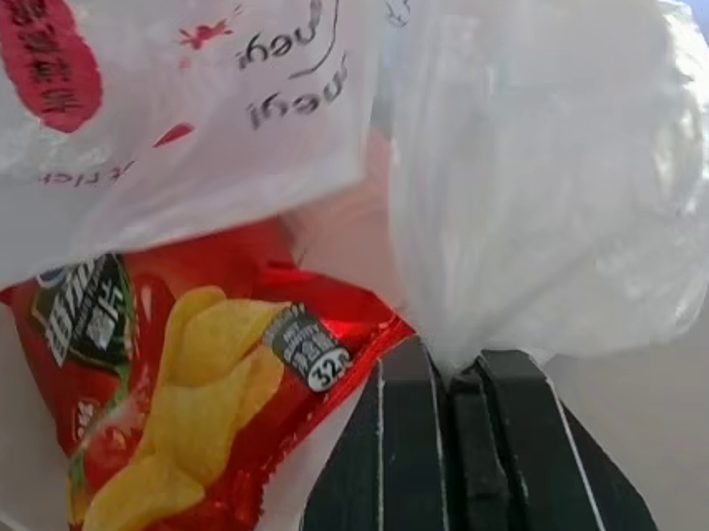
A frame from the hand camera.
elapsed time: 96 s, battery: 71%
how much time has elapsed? 96 seconds
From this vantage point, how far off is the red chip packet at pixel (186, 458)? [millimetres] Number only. 178
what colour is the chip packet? mostly red
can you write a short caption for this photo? a gripper holding a clear plastic bag next to a snack packet.
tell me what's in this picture a black gripper is at a crumpled see-through plastic bag, with a red bag of chips and a white printed wrapper beside it on a pale surface.
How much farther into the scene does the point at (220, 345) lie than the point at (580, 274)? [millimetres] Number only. 85
